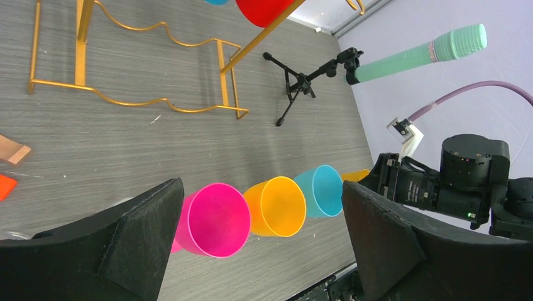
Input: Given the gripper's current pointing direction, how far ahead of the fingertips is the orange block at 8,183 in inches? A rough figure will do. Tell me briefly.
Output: 4 inches more.
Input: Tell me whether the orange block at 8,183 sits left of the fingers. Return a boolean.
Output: true
